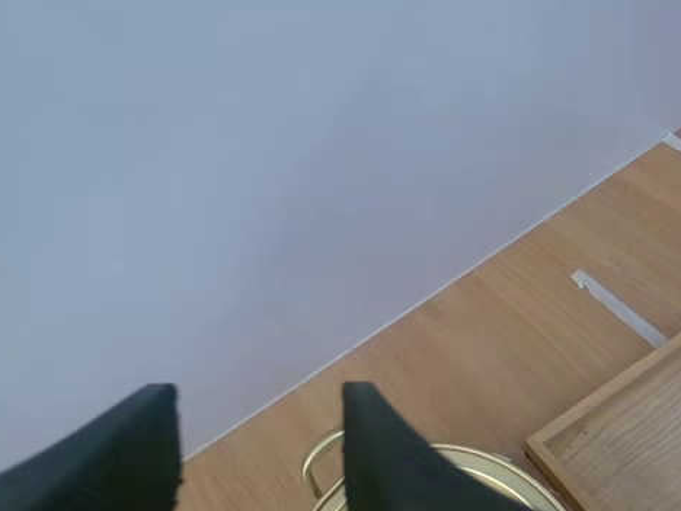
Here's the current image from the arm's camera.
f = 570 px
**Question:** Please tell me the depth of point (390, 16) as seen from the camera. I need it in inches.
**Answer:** 12.0 inches

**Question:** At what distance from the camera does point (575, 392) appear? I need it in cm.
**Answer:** 41.6 centimeters

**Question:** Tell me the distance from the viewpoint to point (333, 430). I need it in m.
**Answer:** 0.445 meters

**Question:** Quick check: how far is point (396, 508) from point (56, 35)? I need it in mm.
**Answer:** 236 millimeters

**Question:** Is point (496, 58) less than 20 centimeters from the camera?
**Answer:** No

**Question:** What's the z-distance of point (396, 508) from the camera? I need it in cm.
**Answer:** 6.7 centimeters

